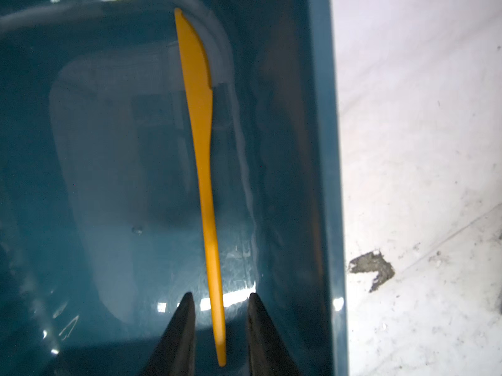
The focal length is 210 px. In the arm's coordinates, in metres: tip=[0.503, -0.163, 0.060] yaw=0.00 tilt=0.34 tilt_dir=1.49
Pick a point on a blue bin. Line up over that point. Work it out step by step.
Blue bin: at (324, 162)
Spot straight below the gripper: (219, 272)
Error right in the image ≈ 0.026 m
Error up in the image ≈ 0.060 m
Image right, in the arm's axes = (cos(yaw), sin(yaw)) = (cos(0.00), sin(0.00)) = (1.000, 0.000)
Image up, in the arm's axes = (-sin(yaw), cos(yaw)) = (0.000, 1.000)
Move = error right × image right + error up × image up = 0.026 × (1.000, 0.000) + 0.060 × (0.000, 1.000) = (0.026, 0.060) m
Goal = tip + move = (0.503, -0.163) + (0.026, 0.060) = (0.529, -0.103) m
Length of the move = √(0.026² + 0.060²) = 0.065 m
Lined up before moving (within 0.02 m)? 0.065 ≥ 0.02, so no
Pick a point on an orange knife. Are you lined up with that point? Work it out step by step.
Orange knife: at (204, 182)
Spot straight below the gripper: (219, 272)
Error right in the image ≈ -0.008 m
Error up in the image ≈ 0.049 m
Image right, in the arm's axes = (cos(yaw), sin(yaw)) = (cos(0.00), sin(0.00)) = (1.000, 0.000)
Image up, in the arm's axes = (-sin(yaw), cos(yaw)) = (0.000, 1.000)
Move = error right × image right + error up × image up = -0.008 × (1.000, 0.000) + 0.049 × (0.000, 1.000) = (-0.008, 0.049) m
Goal = tip + move = (0.503, -0.163) + (-0.008, 0.049) = (0.495, -0.114) m
Length of the move = √((-0.008)² + 0.049²) = 0.050 m
Lined up (within 0.02 m)? 0.050 ≥ 0.02, so no
